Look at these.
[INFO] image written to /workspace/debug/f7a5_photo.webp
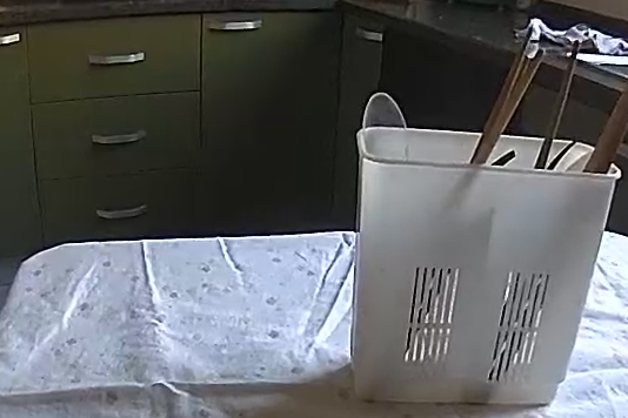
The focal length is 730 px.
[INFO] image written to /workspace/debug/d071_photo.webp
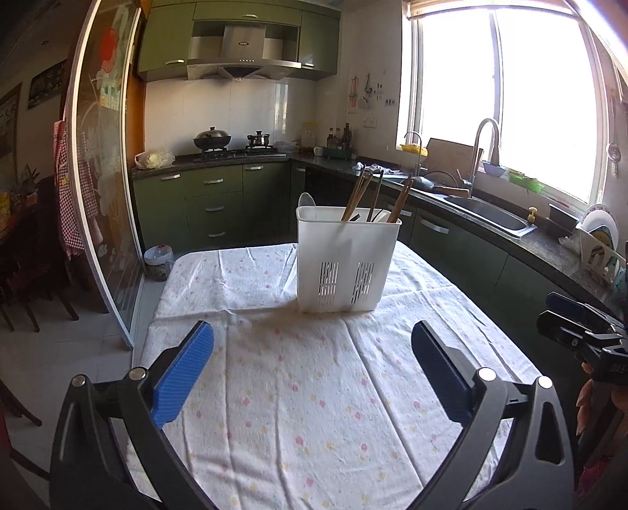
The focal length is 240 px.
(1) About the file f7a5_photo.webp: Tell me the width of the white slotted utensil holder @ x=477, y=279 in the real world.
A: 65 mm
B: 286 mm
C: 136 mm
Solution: C: 136 mm
